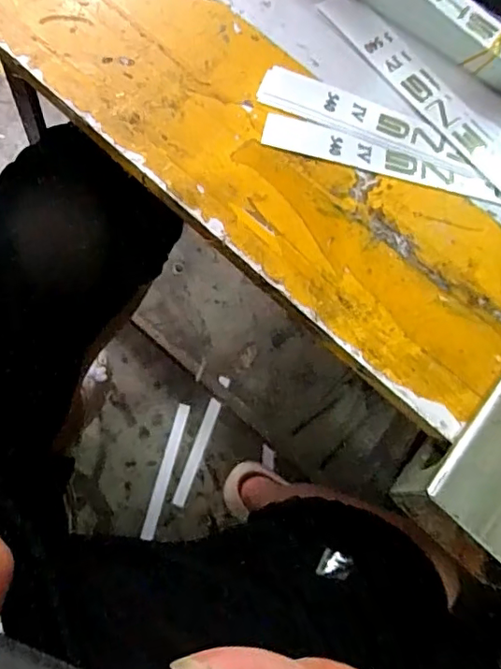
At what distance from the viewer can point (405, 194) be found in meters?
0.287

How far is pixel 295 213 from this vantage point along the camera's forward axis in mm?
271

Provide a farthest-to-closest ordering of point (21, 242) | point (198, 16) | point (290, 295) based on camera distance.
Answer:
point (21, 242)
point (198, 16)
point (290, 295)

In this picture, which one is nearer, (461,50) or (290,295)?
(290,295)

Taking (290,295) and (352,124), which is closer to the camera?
(290,295)

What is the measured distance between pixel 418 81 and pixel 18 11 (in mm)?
223

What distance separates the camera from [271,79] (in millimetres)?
286

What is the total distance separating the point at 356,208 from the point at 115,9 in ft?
0.562

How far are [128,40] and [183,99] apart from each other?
4.7 centimetres

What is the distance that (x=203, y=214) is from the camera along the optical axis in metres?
0.261

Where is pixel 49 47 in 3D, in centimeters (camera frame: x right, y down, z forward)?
(-10.7, -15.3, 26.3)

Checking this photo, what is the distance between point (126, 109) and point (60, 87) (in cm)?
3.7

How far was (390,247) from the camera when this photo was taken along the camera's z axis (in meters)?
0.277

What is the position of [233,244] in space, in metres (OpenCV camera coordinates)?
(-0.009, -0.045, 0.262)

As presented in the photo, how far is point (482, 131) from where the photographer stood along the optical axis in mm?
304

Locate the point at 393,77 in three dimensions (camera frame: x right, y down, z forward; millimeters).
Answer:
(79, -145, 302)

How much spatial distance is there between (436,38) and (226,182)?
15.0cm

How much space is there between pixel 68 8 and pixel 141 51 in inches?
1.90

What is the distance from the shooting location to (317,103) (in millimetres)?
288

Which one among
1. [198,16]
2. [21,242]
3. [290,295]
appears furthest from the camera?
[21,242]

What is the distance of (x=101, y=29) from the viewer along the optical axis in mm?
273

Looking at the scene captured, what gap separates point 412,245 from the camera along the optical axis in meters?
0.279
